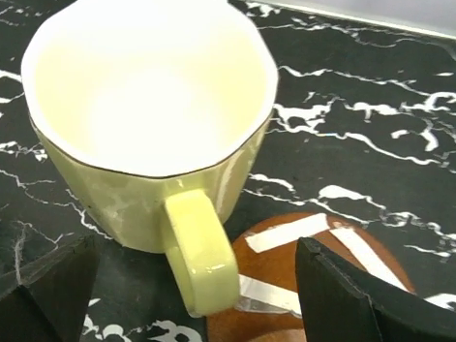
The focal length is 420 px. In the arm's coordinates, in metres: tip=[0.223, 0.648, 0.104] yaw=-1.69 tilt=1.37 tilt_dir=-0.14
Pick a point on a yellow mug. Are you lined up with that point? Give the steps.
Yellow mug: pixel (149, 67)
Where the gripper would land if it went straight down: (192, 246)
Gap right in the picture ≈ -0.018 m
Gap up in the picture ≈ 0.064 m
Picture right, in the arm's axes = (cos(yaw), sin(yaw)) = (cos(-1.69), sin(-1.69)) = (-0.119, -0.993)
Picture up, in the arm's axes = (-sin(yaw), cos(yaw)) = (0.993, -0.119)
Move = gap right · picture right + gap up · picture up = -0.018 · (-0.119, -0.993) + 0.064 · (0.993, -0.119) = (0.066, 0.010) m
Target = tip + move = (0.223, 0.648) + (0.066, 0.010) = (0.289, 0.658) m
Distance to move = √(0.066² + 0.010²) = 0.067 m
Lined up (within 0.02 m)? 0.067 ≥ 0.02, so no
